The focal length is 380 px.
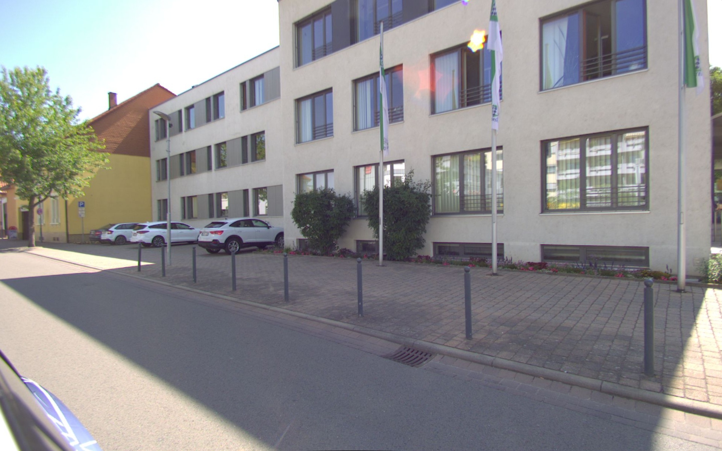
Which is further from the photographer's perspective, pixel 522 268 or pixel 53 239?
pixel 53 239

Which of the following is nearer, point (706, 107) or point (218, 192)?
point (706, 107)

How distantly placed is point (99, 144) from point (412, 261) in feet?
95.5

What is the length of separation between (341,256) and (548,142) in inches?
287

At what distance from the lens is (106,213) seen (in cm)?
2992

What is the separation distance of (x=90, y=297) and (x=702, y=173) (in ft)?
43.8

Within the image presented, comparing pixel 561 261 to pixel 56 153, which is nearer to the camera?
pixel 561 261

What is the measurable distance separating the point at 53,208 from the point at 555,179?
36663 millimetres

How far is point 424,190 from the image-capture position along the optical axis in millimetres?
12495

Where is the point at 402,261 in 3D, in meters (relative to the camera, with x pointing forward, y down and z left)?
(11.82, 1.13, -1.49)

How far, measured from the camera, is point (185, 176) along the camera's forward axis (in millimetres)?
28536

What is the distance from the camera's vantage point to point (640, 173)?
9.23 m

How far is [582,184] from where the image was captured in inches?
385

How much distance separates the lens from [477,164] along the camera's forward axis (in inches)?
467

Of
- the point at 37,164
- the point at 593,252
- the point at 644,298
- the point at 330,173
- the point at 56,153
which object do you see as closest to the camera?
the point at 644,298

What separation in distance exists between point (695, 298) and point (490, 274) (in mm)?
3642

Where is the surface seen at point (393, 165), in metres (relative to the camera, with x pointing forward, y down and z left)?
(13.65, -2.06, -1.40)

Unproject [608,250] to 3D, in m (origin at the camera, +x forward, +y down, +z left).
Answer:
(9.58, 0.65, -6.48)

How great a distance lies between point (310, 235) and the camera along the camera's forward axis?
1362 cm

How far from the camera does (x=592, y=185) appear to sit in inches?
388

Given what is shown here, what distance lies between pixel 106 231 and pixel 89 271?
1385 cm

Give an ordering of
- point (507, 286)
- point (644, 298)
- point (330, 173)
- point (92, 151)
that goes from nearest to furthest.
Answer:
point (644, 298) < point (507, 286) < point (330, 173) < point (92, 151)

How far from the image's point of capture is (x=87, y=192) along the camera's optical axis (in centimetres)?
2900
